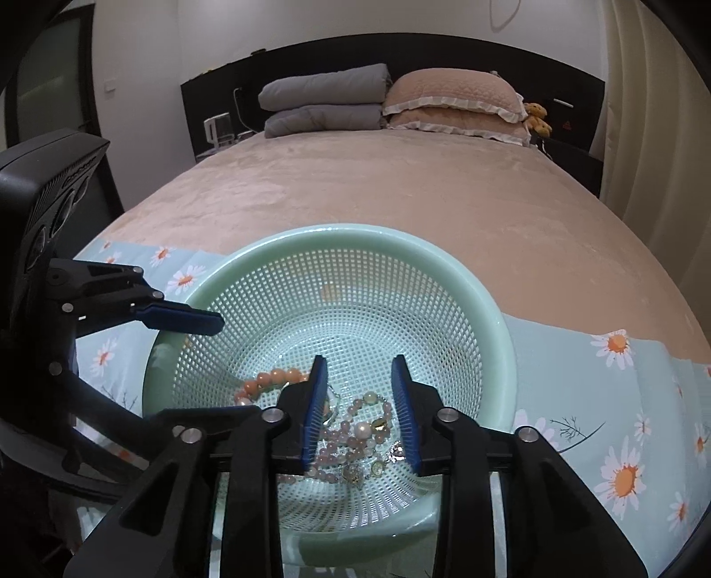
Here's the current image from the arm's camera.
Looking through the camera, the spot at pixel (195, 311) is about 15.1 centimetres away.
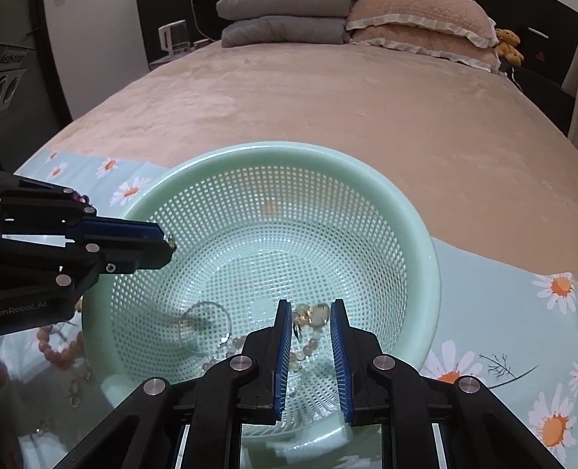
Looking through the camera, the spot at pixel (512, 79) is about 82.6 centimetres away.
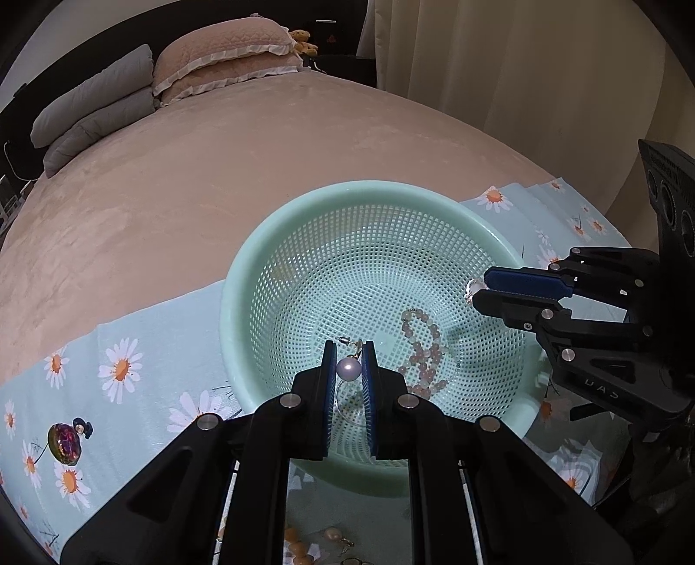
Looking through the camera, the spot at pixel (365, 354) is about 11.3 centimetres away.
